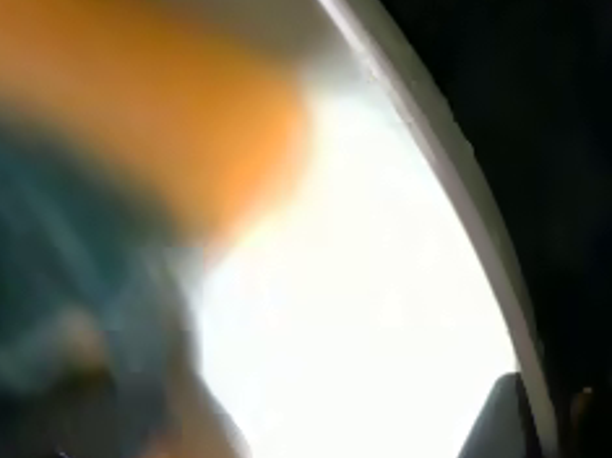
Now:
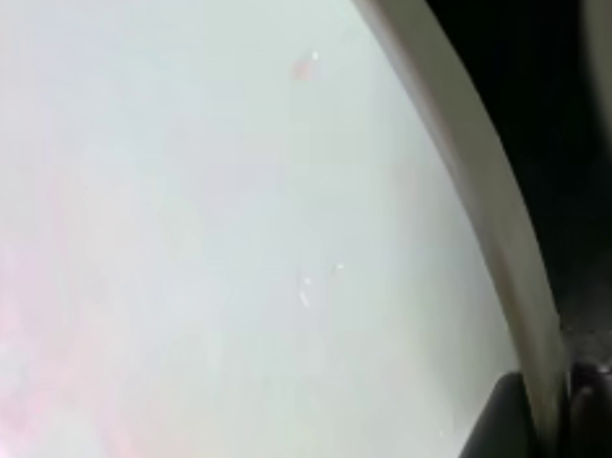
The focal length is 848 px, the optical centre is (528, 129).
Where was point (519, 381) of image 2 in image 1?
on the gripper
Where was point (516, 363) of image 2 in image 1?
on the gripper
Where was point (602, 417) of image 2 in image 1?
on the gripper
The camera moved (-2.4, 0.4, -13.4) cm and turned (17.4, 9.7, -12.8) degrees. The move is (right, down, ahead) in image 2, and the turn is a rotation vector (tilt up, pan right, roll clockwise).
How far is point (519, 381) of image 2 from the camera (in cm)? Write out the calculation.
Match in image 1: it moves with the camera, so can't triangulate
Depth by eye: about 8.7 cm
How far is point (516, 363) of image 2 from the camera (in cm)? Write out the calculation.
Match in image 1: it moves with the camera, so can't triangulate
Depth by eye: about 9.3 cm
